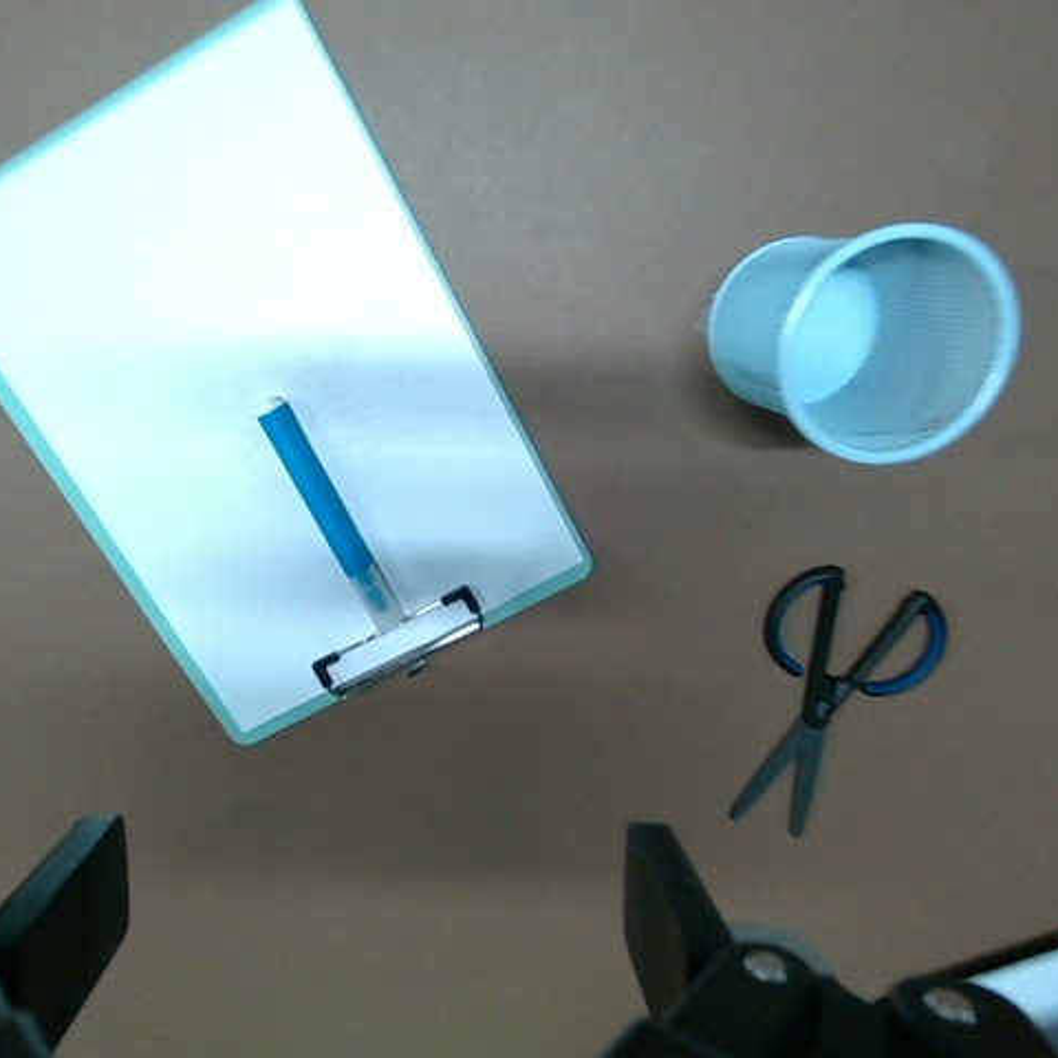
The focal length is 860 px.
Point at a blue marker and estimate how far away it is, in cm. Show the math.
Location: (281, 424)
Edges: (271, 407), (394, 629)
Apparent size = √((394 - 271)² + (629 - 407)²) = 254 px
Actual size ≈ 13.3 cm
Distance = focal length × actual size / apparent size = 860 × 13.3 / 254 = 45.0 cm
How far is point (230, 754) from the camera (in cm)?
48.4
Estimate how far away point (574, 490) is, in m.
0.441
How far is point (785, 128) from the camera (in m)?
0.390
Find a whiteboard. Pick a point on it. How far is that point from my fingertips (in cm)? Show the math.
Where the fingertips would meet: pixel (383, 843), depth ≈ 16.4 cm
Whiteboard: pixel (206, 252), depth ≈ 40.5 cm
Ahead = object depth - fingertip depth = 40.5 - 16.4 = 24.1 cm
Right of the fingertips ≈ -10.0 cm
Down from the fingertips ≈ -19.3 cm
Distance = √(ahead² + right² + down²) = √(24.1² + (-10.0)² + (-19.3)²) = 32.5 cm
